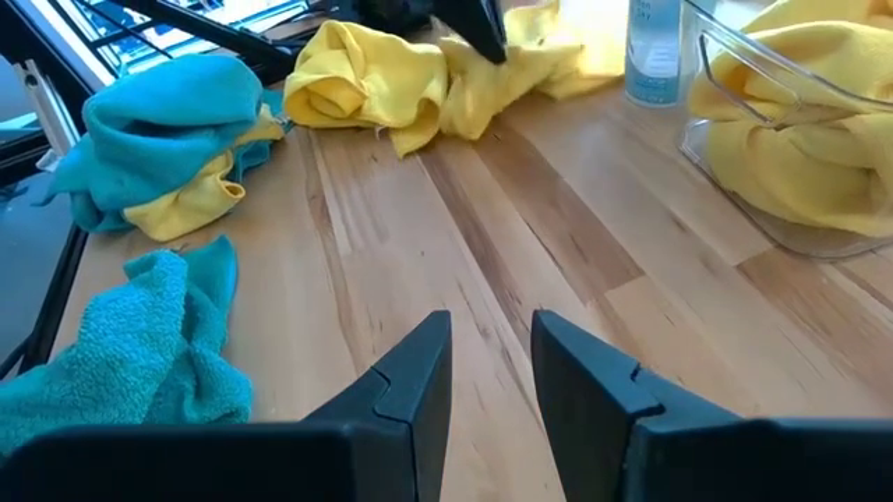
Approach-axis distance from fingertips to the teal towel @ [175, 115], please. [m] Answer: 0.275 m
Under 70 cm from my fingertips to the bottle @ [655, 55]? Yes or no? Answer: yes
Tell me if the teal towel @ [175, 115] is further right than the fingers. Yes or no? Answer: no
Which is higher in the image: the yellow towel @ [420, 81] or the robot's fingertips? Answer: the yellow towel @ [420, 81]
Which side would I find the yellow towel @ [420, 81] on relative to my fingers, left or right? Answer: left
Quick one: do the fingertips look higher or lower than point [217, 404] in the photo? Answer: higher
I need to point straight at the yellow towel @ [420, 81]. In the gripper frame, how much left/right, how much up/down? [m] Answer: left 0.047 m / up 0.056 m
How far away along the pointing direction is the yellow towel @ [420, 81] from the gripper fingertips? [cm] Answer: 38.1 cm
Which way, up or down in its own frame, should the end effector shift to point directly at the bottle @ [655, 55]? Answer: up
